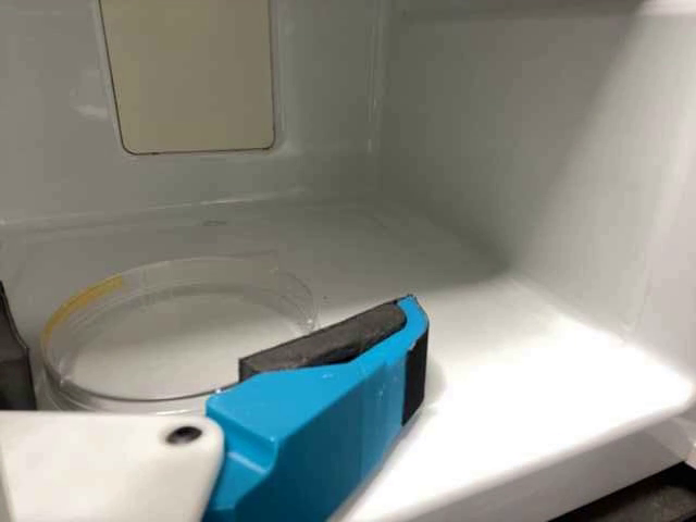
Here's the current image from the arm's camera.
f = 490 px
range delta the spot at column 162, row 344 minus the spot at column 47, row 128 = -4.3 inches
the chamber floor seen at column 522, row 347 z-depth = 8.1 inches
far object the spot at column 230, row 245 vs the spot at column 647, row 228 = The spot at column 230, row 245
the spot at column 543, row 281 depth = 9.5 inches
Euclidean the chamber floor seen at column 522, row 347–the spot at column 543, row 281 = 2.0 inches
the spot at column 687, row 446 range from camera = 7.7 inches
